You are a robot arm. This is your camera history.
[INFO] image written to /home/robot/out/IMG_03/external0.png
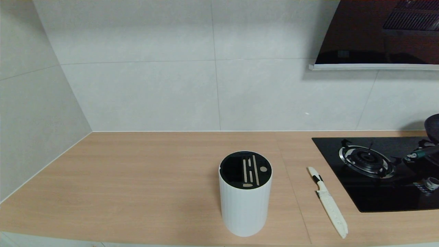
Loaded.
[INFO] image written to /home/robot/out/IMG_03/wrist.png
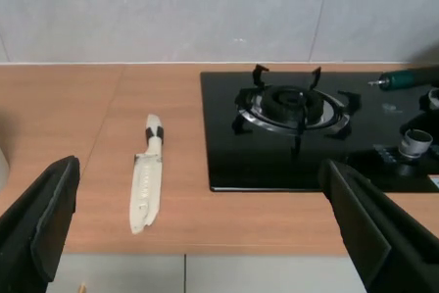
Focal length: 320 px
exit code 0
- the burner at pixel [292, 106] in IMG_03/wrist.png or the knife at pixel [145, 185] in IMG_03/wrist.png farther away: the burner
